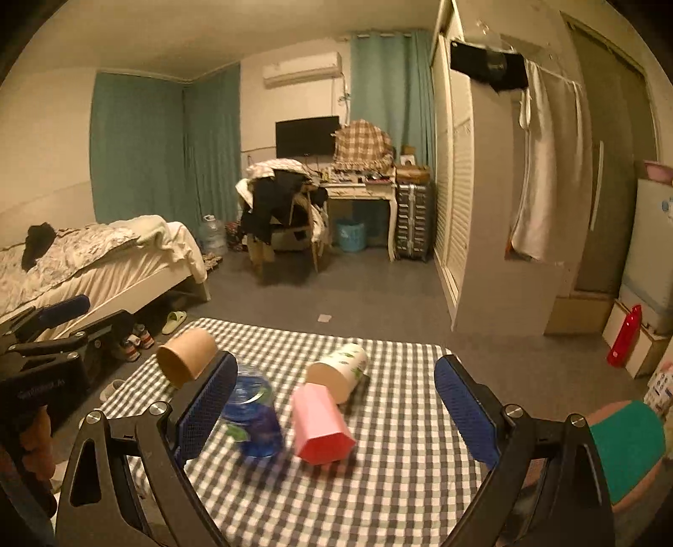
From the viewpoint of this photo, the surface at <250, 80> is 251 centimetres away.
In the real scene, the surface at <192, 125> and the surface at <381, 464> are separated by 416 centimetres, point to point.
The surface at <381, 464> and the surface at <450, 296> differ in depth, and the closer of them is the surface at <381, 464>.
The image puts the surface at <369, 136> at a depth of 238 centimetres.
In this photo, of the surface at <393, 392> and the surface at <192, 125>, the more distant one is the surface at <192, 125>.
The camera is separated from the surface at <528, 280> by 110 centimetres.
The distance of the surface at <393, 392> from the surface at <450, 296> is about 135 centimetres.
The distance of the surface at <369, 136> from the surface at <250, 80> is about 178 centimetres.
